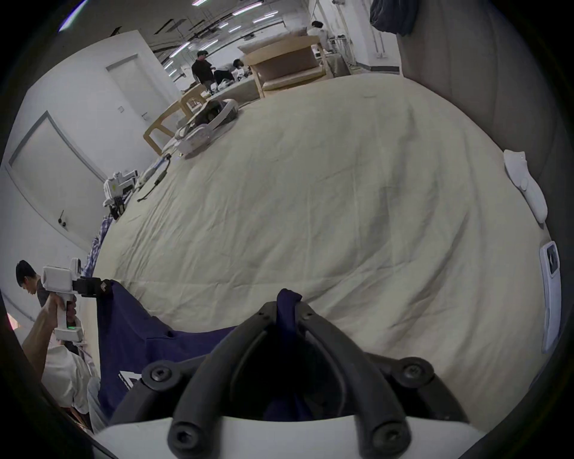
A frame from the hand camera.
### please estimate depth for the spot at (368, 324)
Its depth is about 11.5 cm.

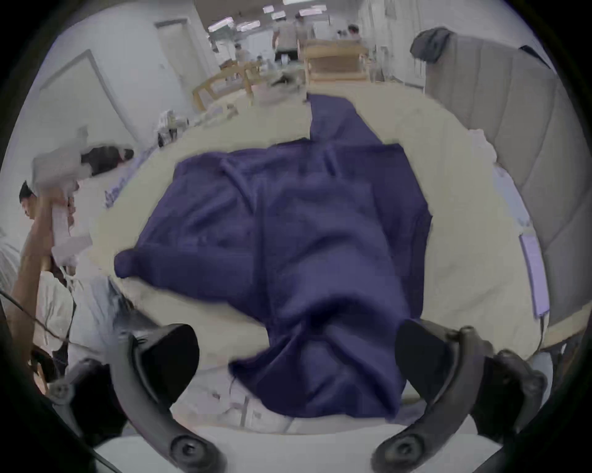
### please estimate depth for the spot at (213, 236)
Its depth is about 25.8 cm.

